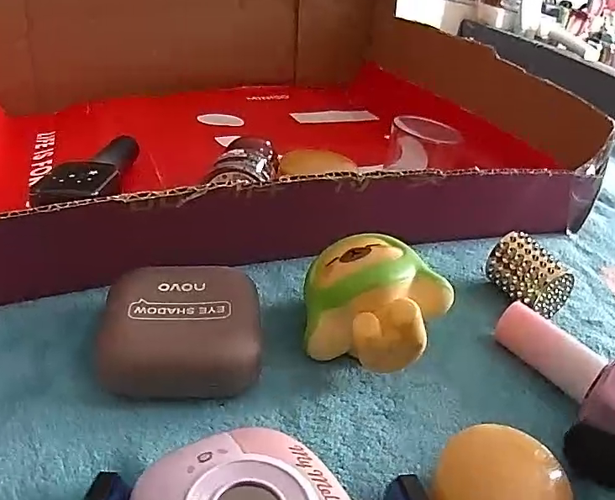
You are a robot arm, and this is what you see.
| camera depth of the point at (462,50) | 0.329 m. |
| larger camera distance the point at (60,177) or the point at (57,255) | The point at (60,177). |
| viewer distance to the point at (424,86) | 0.376 m. |
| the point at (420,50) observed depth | 0.373 m. |
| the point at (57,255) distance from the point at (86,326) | 0.026 m. |
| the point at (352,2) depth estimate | 0.408 m. |
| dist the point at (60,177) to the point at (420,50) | 0.283 m. |
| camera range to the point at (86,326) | 0.160 m. |
